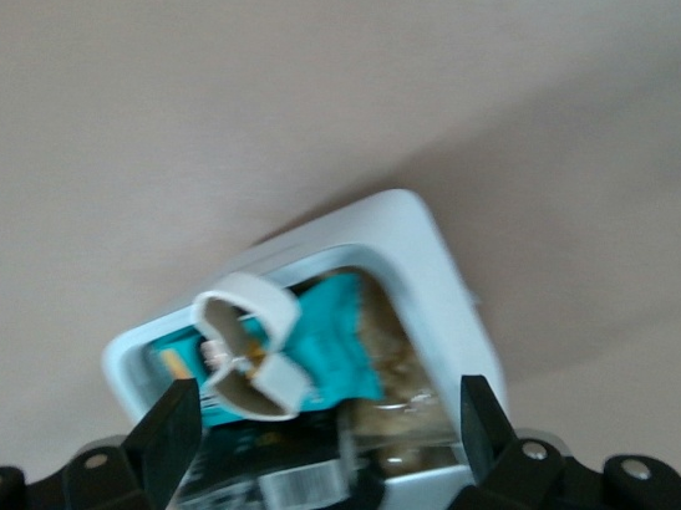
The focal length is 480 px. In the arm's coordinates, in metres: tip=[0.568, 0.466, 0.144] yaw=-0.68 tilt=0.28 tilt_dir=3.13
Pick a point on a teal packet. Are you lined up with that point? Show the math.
Teal packet: pixel (329, 348)
Where the gripper would land: (360, 321)
Error right in the image: about -0.012 m
Error up in the image: about -0.010 m
Image right, in the arm's axes = (cos(yaw), sin(yaw)) = (cos(-0.68), sin(-0.68)) = (0.778, -0.629)
Image up, in the arm's axes = (-sin(yaw), cos(yaw)) = (0.629, 0.778)
Move = error right * image right + error up * image up = -0.012 * (0.778, -0.629) + (-0.010) * (0.629, 0.778) = (-0.016, 0.000) m
Target = tip + move = (0.568, 0.466) + (-0.016, 0.000) = (0.552, 0.466) m
Length of the move = sqrt((-0.016)^2 + 0.000^2) = 0.016 m
Lined up (within 0.02 m)? 0.016 < 0.02, so yes
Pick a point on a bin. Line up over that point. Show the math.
Bin: pixel (442, 273)
Where the gripper would land: (360, 321)
Error right in the image: about 0.032 m
Error up in the image: about 0.004 m
Image right, in the arm's axes = (cos(yaw), sin(yaw)) = (cos(-0.68), sin(-0.68)) = (0.778, -0.629)
Image up, in the arm's axes = (-sin(yaw), cos(yaw)) = (0.629, 0.778)
Move = error right * image right + error up * image up = 0.032 * (0.778, -0.629) + 0.004 * (0.629, 0.778) = (0.027, -0.017) m
Target = tip + move = (0.568, 0.466) + (0.027, -0.017) = (0.595, 0.449) m
Length of the move = sqrt(0.027^2 + (-0.017)^2) = 0.032 m
Lined up to begin with (within 0.02 m)? 0.032 >= 0.02, so no
